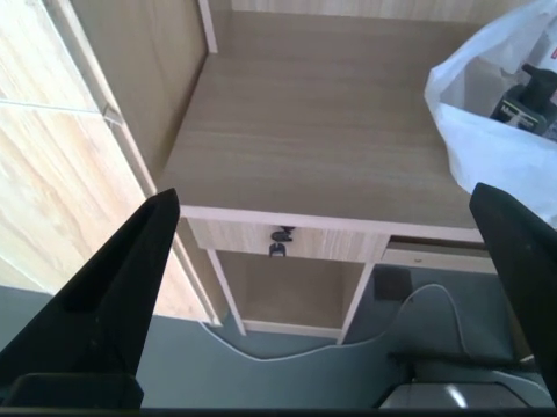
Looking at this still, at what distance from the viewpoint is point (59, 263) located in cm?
86.5

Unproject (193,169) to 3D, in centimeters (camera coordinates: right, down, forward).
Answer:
(-11.8, -5.2, 53.3)

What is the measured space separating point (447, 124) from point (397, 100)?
0.613ft

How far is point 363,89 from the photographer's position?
2.071ft

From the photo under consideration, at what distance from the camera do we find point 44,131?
0.484m

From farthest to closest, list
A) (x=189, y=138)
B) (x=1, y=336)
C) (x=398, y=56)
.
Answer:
(x=1, y=336), (x=398, y=56), (x=189, y=138)

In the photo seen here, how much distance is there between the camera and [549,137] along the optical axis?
557 mm

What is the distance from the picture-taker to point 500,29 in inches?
20.17

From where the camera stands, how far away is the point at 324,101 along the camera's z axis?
614 mm

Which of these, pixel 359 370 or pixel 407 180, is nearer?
pixel 407 180

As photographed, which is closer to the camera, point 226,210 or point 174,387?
point 226,210

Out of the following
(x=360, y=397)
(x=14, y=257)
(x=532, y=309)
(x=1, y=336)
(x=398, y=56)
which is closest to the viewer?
(x=532, y=309)

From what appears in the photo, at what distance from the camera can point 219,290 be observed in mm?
1021

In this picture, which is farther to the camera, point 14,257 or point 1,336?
point 1,336

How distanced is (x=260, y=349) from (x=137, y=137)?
0.771m

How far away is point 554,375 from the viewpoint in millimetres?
88

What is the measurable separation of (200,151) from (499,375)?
39.70 inches

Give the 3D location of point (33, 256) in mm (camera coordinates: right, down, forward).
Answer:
(-540, 106, 853)

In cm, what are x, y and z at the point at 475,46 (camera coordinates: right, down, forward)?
(26.2, -21.6, 51.6)

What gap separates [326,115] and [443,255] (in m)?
0.275

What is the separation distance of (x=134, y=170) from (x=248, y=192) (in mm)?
161

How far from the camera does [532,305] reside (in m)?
0.095

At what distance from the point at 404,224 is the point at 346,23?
45.9 cm
